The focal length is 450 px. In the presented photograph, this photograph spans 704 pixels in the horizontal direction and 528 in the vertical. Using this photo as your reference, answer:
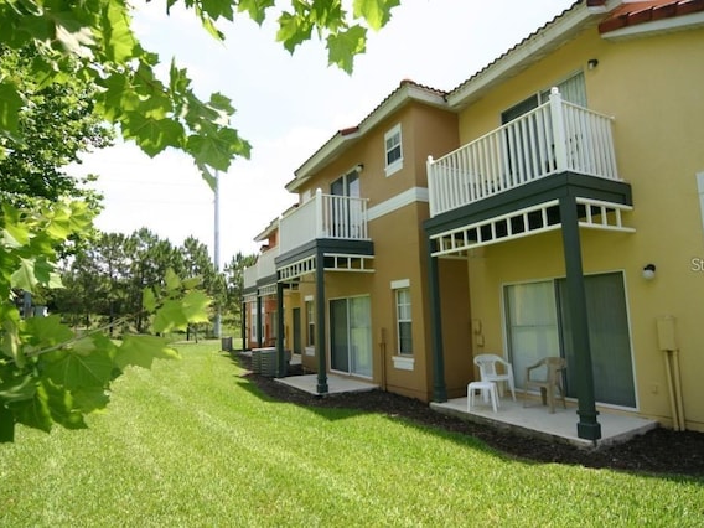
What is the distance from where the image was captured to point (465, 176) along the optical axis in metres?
8.89

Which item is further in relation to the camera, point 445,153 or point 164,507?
point 445,153

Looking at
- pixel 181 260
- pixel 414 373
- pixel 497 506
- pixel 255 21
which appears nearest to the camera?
pixel 255 21

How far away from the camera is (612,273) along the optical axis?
289 inches

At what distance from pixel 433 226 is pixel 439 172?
1101 mm

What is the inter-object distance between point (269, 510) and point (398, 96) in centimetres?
889

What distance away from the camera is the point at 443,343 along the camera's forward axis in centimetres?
959

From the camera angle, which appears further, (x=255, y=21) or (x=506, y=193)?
(x=506, y=193)

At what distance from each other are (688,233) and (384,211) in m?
6.54

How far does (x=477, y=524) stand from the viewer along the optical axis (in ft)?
13.0

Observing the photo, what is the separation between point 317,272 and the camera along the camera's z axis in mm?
11116

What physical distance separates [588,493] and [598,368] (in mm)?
3582

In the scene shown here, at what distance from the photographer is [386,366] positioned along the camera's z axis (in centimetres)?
1113

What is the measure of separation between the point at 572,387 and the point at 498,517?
4611 millimetres

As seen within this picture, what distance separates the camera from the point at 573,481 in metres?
4.81

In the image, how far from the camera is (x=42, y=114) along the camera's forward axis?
11.4m

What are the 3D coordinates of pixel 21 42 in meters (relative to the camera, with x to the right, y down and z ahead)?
(-1.05, -0.70, 1.48)

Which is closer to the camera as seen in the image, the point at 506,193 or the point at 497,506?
the point at 497,506

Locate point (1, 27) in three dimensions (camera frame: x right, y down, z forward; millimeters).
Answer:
(-1090, -737, 1454)

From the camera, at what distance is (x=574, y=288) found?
6311mm

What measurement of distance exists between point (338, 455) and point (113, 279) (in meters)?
36.2

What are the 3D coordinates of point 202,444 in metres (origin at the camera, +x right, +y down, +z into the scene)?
(-2.17, 2.63, 6.70)

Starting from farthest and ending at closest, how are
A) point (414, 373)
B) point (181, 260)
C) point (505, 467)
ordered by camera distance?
point (181, 260) > point (414, 373) > point (505, 467)
